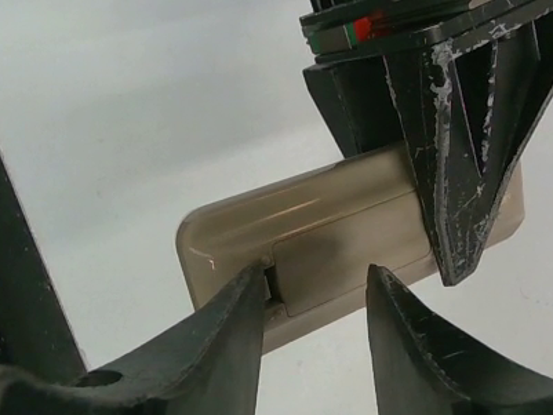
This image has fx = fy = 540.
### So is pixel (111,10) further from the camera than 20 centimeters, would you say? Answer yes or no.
yes

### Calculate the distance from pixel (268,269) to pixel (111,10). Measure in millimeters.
284 millimeters

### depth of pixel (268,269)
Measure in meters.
0.156 meters

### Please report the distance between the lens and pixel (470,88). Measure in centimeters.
16.0 centimeters

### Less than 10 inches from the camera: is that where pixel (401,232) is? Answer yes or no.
yes

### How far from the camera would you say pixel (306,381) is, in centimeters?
41.1 centimeters

